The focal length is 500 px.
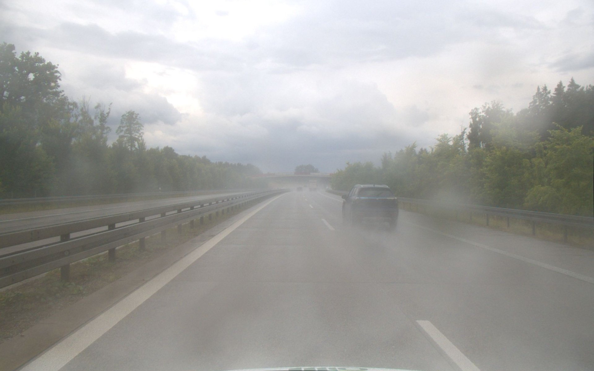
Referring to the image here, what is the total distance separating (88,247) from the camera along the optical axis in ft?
23.4

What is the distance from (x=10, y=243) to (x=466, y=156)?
30915 mm

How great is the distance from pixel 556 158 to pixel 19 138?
105 feet

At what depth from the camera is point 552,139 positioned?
68.4 ft

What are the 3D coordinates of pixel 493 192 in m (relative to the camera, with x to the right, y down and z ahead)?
(10.34, 0.50, 26.97)

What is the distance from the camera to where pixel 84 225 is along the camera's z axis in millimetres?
7091

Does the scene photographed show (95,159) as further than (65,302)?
Yes

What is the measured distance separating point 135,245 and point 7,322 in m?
7.72

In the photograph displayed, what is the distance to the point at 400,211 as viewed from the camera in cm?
1659

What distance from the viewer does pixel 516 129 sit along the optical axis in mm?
25712

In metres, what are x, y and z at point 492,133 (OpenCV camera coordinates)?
(10.83, -2.65, 28.43)

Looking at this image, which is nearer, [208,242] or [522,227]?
[208,242]

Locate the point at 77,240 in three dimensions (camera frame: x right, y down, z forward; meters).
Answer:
(-3.16, 0.78, 7.04)

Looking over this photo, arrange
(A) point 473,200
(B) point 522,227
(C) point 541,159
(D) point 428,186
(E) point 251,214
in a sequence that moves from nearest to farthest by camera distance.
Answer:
(B) point 522,227
(C) point 541,159
(E) point 251,214
(A) point 473,200
(D) point 428,186

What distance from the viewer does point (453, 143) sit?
36.2 metres

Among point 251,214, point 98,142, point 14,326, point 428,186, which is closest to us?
point 14,326

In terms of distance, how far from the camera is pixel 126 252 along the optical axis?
1183 cm

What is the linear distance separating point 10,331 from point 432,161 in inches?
1514

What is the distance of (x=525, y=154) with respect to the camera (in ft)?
83.6

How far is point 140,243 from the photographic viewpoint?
45.2 feet

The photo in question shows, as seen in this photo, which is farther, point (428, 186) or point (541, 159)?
point (428, 186)

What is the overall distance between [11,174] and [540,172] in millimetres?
32917

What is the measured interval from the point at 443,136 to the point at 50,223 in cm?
3328
